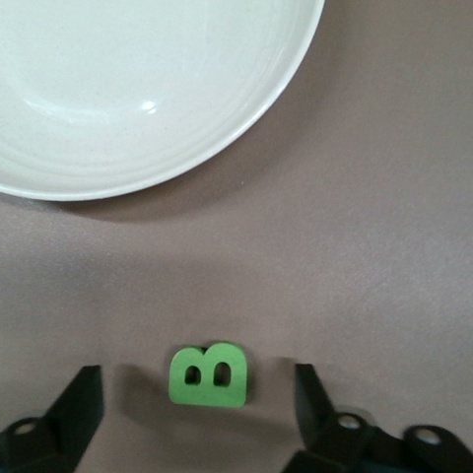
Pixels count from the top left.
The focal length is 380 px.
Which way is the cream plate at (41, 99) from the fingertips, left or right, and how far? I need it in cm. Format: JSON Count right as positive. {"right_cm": -7.1}
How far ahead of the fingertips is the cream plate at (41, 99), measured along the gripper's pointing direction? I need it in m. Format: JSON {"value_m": 0.022}
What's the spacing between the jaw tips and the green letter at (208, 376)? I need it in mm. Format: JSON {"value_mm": 13}
